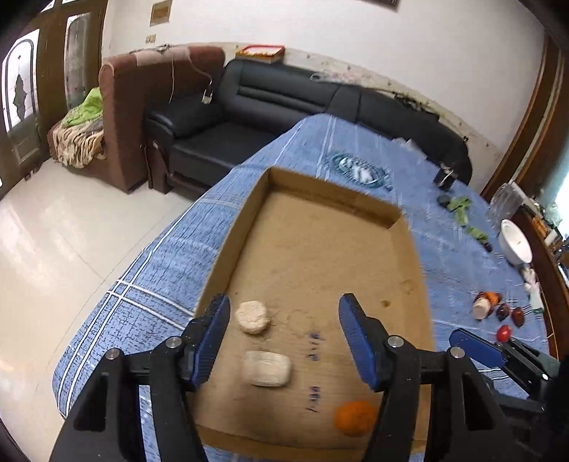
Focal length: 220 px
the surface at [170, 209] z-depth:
1.255 m
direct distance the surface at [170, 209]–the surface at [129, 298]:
1.254 m
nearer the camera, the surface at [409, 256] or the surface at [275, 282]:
the surface at [275, 282]
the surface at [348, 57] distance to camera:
1.129 m
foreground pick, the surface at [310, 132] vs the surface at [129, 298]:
the surface at [129, 298]
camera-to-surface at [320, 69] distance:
1.240 m
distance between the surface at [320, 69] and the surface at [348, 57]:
0.219 m
